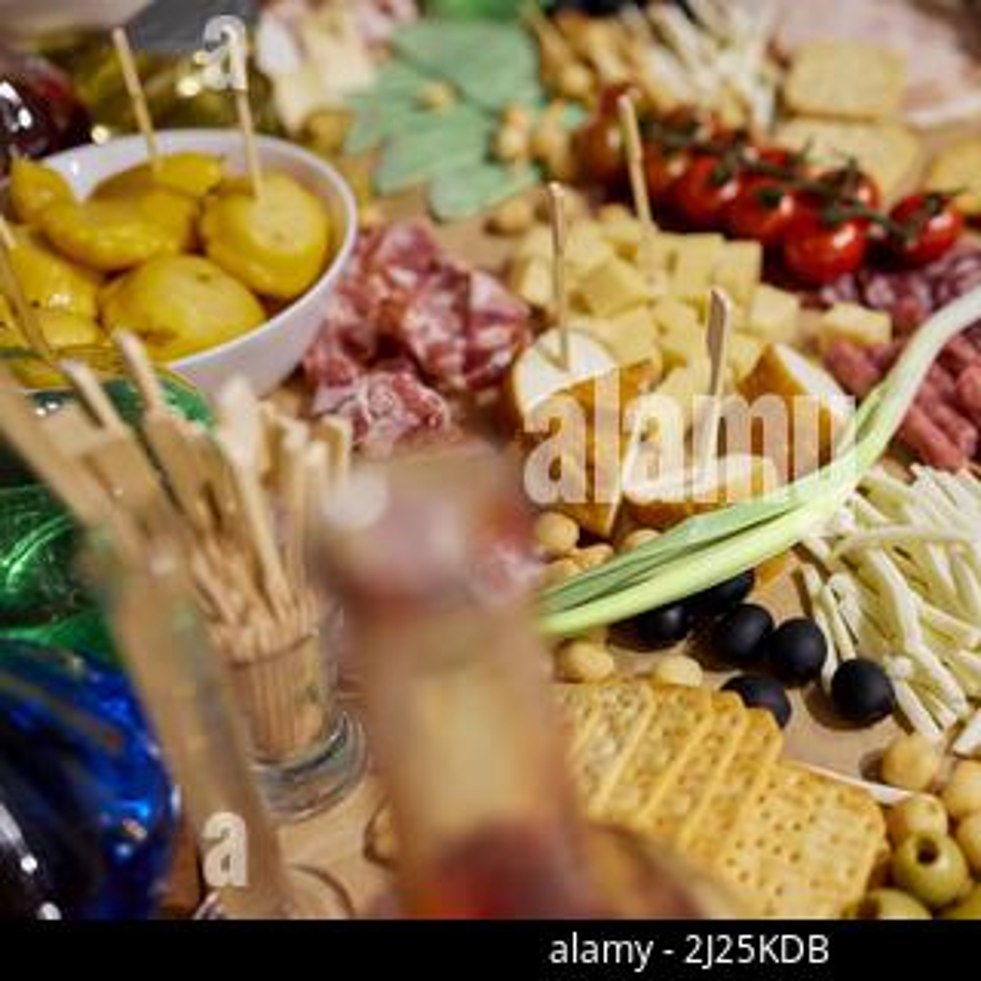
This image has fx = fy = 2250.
How far would I have to move to get from the green onion @ x=767, y=513 to the white ceramic bowl @ x=289, y=320 in a straight line? Reply in plain English.
The actual distance between the green onion @ x=767, y=513 and the white ceramic bowl @ x=289, y=320 is close to 7.9 inches.
Camera-to-green onion range? Reply in plain English.
The estimated depth of the green onion from the camera is 30.4 inches.
What's the distance to the white ceramic bowl from the camera position? Reply in plain English.
The white ceramic bowl lies at roughly 33.0 inches from the camera.
